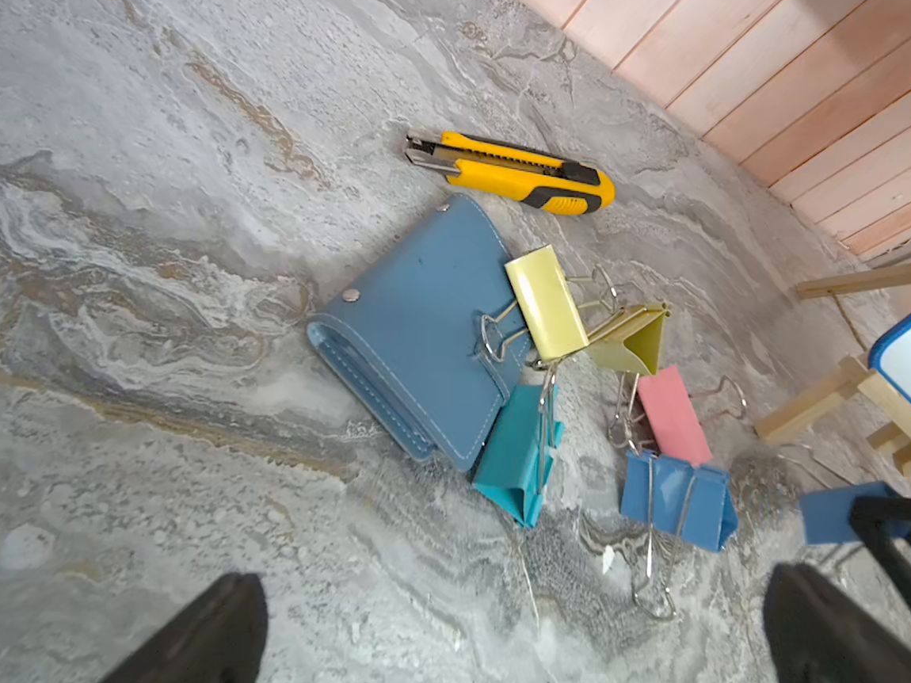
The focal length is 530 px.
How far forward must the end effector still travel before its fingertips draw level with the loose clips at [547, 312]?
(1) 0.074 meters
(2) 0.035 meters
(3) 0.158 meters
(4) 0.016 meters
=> (3) 0.158 meters
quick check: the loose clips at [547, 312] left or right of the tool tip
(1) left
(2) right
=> (2) right
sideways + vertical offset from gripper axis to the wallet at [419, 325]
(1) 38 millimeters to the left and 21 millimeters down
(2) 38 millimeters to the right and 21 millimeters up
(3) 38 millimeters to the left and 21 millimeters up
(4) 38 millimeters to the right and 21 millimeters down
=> (1) 38 millimeters to the left and 21 millimeters down
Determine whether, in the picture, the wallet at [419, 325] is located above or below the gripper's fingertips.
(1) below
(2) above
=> (2) above
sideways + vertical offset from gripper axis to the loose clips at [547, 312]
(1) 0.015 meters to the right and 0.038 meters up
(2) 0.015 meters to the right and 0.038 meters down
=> (2) 0.015 meters to the right and 0.038 meters down
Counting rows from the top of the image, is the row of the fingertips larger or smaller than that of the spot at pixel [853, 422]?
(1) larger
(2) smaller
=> (1) larger
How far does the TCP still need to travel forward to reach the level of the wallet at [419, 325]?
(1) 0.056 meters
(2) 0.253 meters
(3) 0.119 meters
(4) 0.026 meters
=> (3) 0.119 meters
